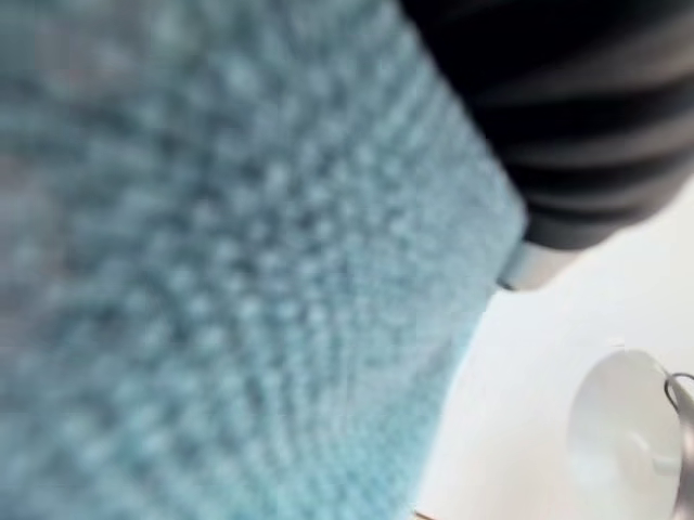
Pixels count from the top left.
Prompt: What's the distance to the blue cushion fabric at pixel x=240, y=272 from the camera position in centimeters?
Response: about 7 centimetres

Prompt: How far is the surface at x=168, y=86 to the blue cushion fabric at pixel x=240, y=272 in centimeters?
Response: about 4 centimetres

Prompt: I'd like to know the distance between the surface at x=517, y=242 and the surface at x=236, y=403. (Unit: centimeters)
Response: about 8 centimetres

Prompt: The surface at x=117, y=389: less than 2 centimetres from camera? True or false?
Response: false

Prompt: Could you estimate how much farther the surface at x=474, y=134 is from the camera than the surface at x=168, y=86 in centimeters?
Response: about 4 centimetres

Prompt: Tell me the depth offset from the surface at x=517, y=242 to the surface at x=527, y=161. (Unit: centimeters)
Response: about -3 centimetres

